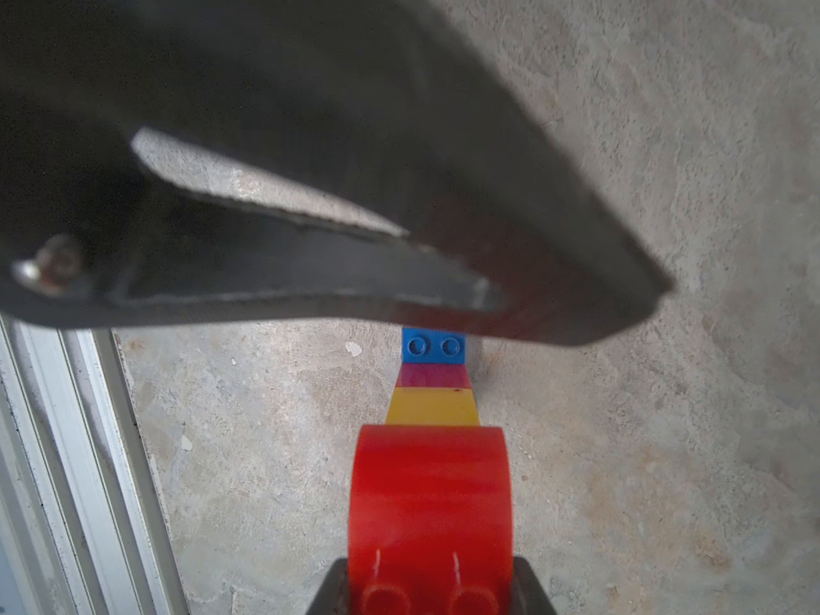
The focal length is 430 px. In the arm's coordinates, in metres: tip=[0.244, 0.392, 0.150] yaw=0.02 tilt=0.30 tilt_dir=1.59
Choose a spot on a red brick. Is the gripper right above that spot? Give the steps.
Red brick: pixel (430, 498)
Where the gripper would land: (430, 577)
Error right in the image ~ 0.000 m
Error up in the image ~ 0.022 m
Image right, in the arm's axes = (cos(yaw), sin(yaw)) = (cos(0.02), sin(0.02)) = (1.000, 0.020)
Image up, in the arm's axes = (-sin(yaw), cos(yaw)) = (-0.020, 1.000)
Move = error right * image right + error up * image up = 0.000 * (1.000, 0.020) + 0.022 * (-0.020, 1.000) = (0.000, 0.022) m
Target = tip + move = (0.244, 0.392) + (0.000, 0.022) = (0.244, 0.414) m
Length of the move = sqrt(0.000**2 + 0.022**2) = 0.022 m
Lined up (within 0.02 m)? 0.022 >= 0.02, so no
